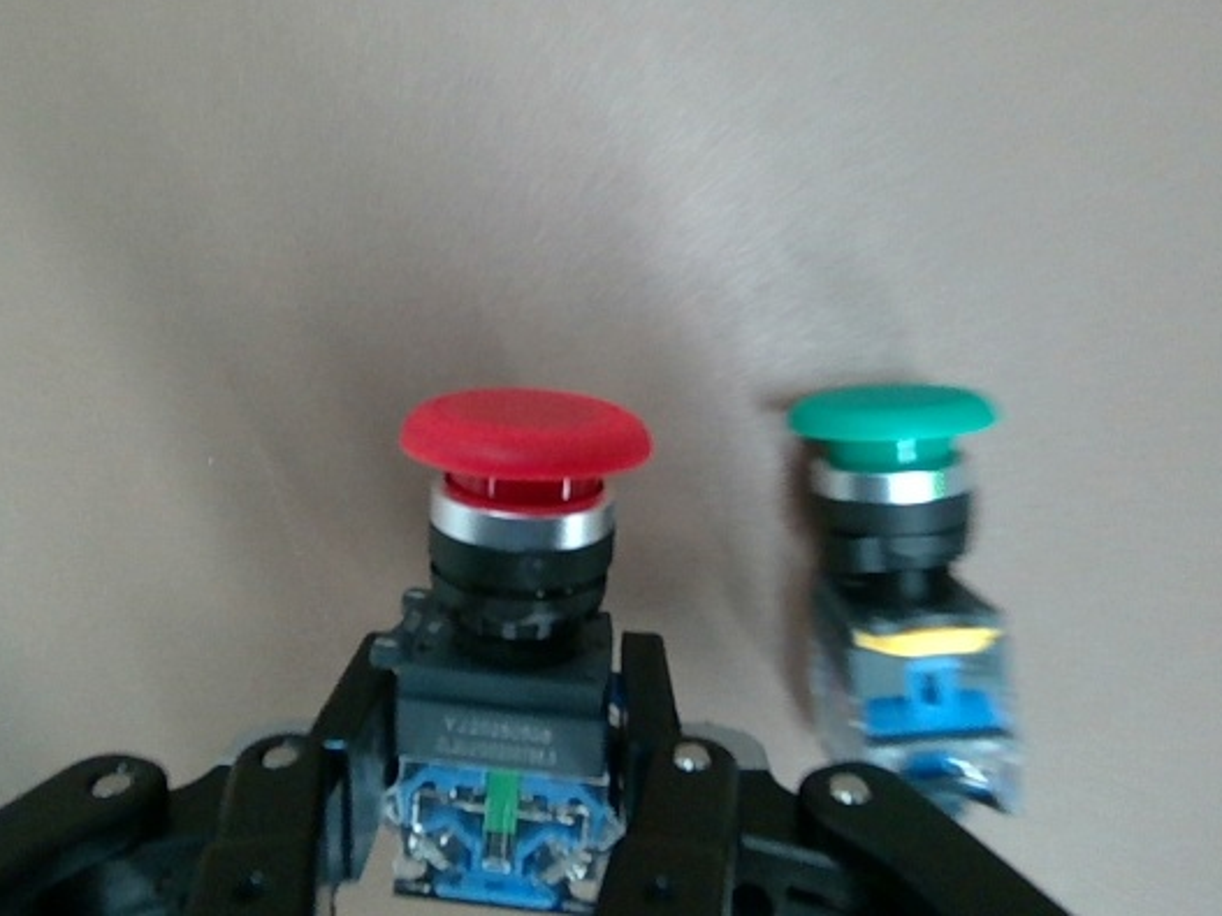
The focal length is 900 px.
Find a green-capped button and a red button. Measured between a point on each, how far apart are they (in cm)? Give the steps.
Green-capped button: pixel (886, 427), depth ≈ 15.9 cm
Red button: pixel (532, 451), depth ≈ 13.2 cm
Gap in the image plane ≈ 6.2 cm
Depth gap = 15.9 - 13.2 = 2.7 cm
Straight-line distance = sqrt(gap in the image plane^2 + depth gap^2) = sqrt(6.2^2 + 2.7^2) = 6.8 cm
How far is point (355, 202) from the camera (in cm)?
19.0
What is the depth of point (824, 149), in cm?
18.7
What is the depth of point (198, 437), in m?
0.19
